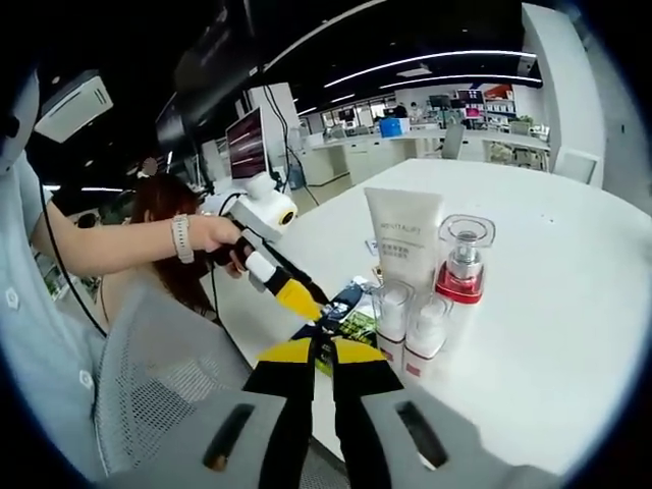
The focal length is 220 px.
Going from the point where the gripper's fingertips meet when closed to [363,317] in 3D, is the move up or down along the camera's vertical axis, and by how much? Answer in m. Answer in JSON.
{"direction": "down", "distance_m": 0.043}

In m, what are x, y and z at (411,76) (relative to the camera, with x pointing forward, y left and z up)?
(3.896, -2.216, 4.265)

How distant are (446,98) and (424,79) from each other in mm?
895

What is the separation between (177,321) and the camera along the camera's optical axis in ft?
0.779

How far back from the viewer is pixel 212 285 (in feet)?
1.460

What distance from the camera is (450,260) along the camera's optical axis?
0.406 ft

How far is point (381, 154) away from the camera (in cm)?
250.4

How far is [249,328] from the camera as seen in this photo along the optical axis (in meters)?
0.307

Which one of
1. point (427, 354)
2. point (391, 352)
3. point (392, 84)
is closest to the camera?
point (427, 354)

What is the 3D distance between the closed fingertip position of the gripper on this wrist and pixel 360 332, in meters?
0.141

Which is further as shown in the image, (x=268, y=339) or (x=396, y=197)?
(x=268, y=339)

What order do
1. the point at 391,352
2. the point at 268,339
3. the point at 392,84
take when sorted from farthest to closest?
the point at 392,84
the point at 268,339
the point at 391,352

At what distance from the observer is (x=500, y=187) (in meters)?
0.498

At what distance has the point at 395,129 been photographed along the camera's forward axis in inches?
94.05

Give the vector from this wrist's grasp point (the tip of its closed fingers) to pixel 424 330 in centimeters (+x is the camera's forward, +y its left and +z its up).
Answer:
(-0.4, -5.5, -0.2)

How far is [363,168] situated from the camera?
9.301 ft

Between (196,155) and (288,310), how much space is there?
4.493 ft

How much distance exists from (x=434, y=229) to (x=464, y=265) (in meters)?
0.031

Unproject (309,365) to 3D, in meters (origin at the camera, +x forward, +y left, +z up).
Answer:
(0.081, 0.006, -0.052)

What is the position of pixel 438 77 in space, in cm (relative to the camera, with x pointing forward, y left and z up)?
(346.7, -277.9, 403.9)

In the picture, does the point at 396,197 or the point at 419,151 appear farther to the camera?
the point at 419,151

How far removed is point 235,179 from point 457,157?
1.737m

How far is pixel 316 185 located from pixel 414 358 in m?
3.695

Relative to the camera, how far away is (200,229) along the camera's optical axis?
252 millimetres

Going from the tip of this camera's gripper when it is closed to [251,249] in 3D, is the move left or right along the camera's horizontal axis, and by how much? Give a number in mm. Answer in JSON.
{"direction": "left", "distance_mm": 94}

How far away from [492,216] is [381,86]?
5.722 meters

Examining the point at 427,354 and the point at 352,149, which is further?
the point at 352,149
